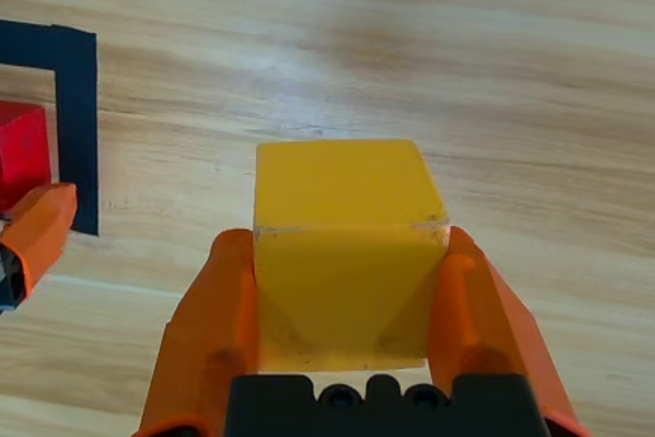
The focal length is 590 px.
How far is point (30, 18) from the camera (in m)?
0.261
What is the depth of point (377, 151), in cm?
14.8
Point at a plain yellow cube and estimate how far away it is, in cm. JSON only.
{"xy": [351, 225], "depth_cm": 12.3}
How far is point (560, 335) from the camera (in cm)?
30.8
